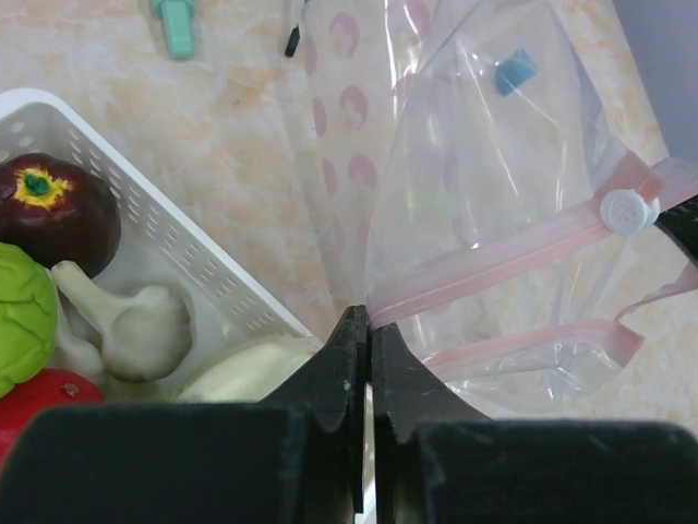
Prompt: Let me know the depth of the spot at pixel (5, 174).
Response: The spot at pixel (5, 174) sits about 24 centimeters away.

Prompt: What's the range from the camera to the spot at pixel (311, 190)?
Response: I'd estimate 39 centimeters.

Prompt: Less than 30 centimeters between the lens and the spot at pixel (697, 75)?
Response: no

